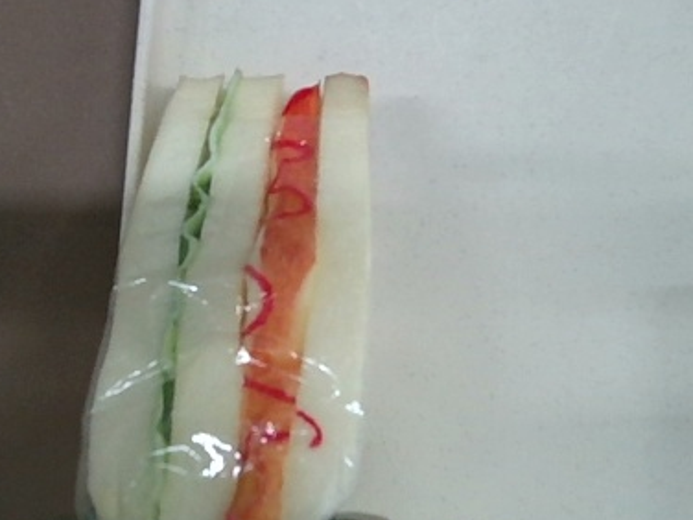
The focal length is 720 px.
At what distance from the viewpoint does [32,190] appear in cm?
19.1

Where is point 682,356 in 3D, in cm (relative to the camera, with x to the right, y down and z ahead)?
(10.1, 2.9, 22.1)

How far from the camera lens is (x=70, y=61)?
0.616 feet

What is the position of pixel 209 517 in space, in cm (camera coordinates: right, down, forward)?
(-2.2, 4.0, 11.4)

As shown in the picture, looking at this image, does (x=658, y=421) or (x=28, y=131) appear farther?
(x=658, y=421)

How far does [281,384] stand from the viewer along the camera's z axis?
0.403 feet

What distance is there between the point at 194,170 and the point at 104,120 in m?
0.064

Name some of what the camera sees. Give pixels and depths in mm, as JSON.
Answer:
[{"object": "sandwich", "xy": [246, 340], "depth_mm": 125}, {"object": "tray", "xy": [553, 98], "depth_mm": 205}]

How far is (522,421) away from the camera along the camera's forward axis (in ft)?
0.712

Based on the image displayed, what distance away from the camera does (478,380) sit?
0.700 feet

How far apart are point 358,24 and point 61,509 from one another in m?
0.160

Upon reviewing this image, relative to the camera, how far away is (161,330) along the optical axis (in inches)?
4.98

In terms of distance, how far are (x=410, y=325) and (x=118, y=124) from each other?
9.9cm

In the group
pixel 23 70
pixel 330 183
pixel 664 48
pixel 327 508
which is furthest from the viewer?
pixel 664 48

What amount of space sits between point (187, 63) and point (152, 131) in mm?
21

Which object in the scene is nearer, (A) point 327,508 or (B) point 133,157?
(A) point 327,508

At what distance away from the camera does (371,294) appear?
205 mm

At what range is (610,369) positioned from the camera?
0.718ft
